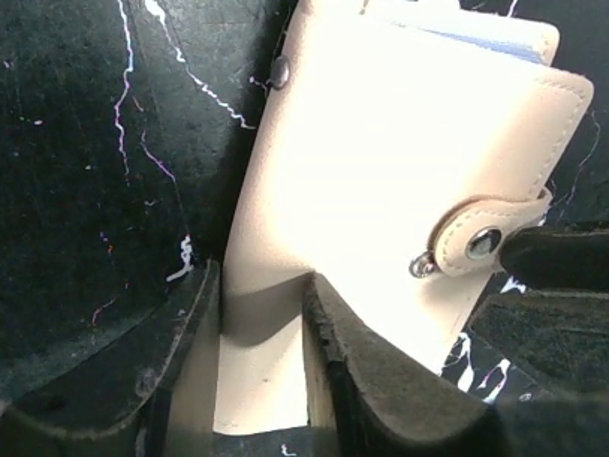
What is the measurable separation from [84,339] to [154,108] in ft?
0.190

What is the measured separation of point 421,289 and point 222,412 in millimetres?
60

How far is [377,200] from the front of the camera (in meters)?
0.143

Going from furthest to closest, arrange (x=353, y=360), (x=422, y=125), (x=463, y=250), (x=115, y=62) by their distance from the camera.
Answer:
(x=463, y=250), (x=422, y=125), (x=115, y=62), (x=353, y=360)

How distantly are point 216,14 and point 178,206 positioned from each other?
0.137 feet

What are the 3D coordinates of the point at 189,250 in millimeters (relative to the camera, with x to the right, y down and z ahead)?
(-26, 5, 147)

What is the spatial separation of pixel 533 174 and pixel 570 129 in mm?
13

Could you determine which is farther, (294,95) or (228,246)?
(228,246)

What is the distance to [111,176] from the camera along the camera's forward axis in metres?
0.127

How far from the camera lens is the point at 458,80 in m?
0.133

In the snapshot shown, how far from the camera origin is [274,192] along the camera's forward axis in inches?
5.22

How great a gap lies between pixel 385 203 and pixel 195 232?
0.043 metres

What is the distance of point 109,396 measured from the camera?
77 millimetres

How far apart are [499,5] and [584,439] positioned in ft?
0.439

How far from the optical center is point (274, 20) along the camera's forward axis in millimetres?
125

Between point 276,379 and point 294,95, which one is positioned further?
point 276,379

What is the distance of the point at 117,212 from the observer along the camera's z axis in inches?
5.22

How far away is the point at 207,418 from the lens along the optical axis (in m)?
0.121

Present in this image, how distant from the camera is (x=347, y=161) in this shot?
0.135 m

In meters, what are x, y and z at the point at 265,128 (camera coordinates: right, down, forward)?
(-0.008, -0.020, 0.128)

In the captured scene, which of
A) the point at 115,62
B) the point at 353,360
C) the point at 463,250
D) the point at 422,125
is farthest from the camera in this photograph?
the point at 463,250

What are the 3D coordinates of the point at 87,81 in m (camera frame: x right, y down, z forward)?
(-0.040, -0.027, 0.115)

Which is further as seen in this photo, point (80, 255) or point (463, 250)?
point (463, 250)
